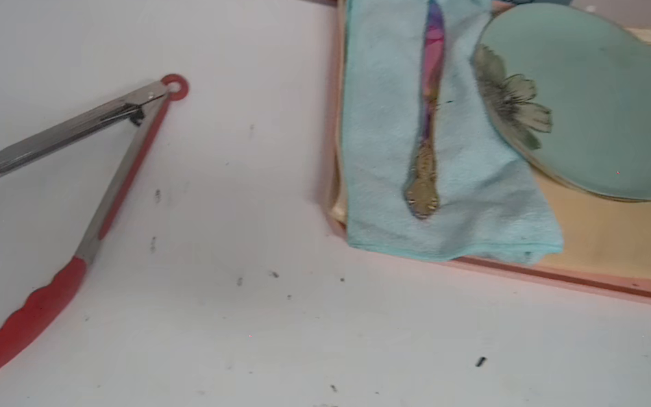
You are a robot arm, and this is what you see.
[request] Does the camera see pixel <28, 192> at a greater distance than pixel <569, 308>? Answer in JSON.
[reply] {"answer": false}
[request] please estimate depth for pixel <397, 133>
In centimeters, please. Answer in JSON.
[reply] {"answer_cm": 38.2}
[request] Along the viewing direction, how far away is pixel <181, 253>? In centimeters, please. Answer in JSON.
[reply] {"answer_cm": 30.1}
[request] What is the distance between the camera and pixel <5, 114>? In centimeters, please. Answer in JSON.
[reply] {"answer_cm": 31.0}
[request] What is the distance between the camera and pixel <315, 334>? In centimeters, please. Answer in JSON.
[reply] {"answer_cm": 30.2}
